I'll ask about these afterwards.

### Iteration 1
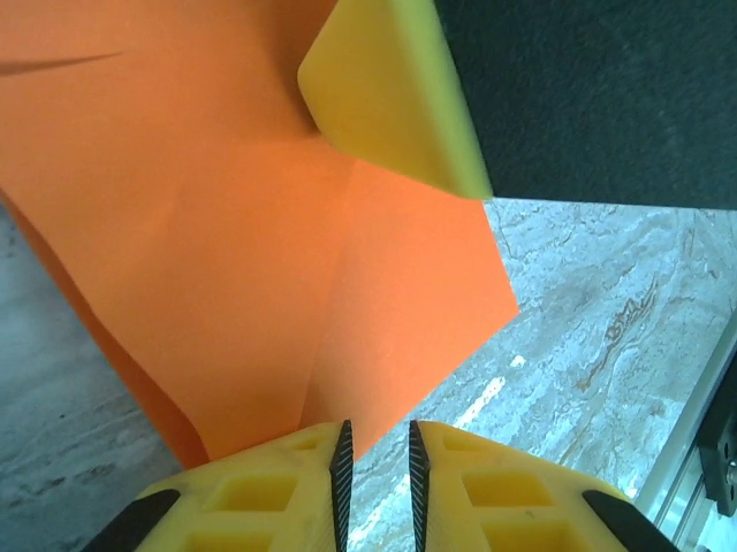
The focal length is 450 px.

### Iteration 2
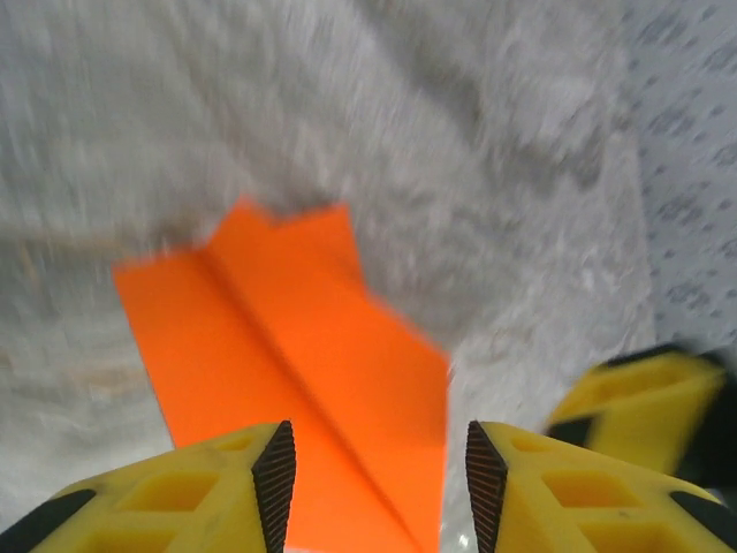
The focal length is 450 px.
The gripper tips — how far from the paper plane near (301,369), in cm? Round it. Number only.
8
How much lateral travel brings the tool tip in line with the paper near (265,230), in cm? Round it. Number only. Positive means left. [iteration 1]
2
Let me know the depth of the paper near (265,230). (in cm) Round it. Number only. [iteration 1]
9
